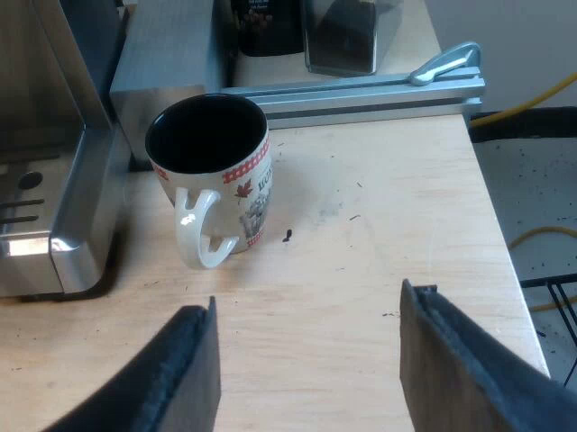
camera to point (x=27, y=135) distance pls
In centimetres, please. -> 45.3 centimeters
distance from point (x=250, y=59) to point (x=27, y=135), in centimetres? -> 25.2 centimeters
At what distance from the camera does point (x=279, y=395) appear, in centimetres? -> 35.5 centimeters
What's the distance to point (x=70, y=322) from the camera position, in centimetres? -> 40.7 centimeters
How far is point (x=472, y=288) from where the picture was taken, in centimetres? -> 40.1 centimeters
